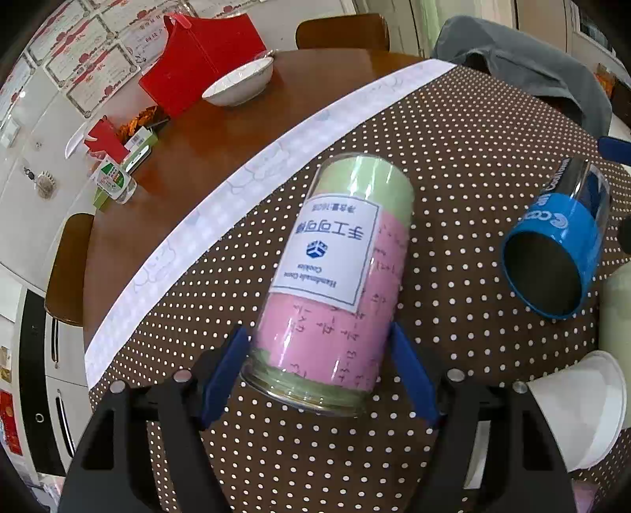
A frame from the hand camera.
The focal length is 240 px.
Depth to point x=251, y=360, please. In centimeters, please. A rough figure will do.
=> 10
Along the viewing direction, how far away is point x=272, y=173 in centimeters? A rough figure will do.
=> 24
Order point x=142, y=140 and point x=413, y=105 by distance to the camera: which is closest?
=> point x=413, y=105
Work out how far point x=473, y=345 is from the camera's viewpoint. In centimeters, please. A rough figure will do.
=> 12
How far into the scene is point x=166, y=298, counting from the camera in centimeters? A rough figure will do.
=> 22
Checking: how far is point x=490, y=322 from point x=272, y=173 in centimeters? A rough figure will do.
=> 24
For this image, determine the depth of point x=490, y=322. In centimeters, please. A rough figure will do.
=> 12
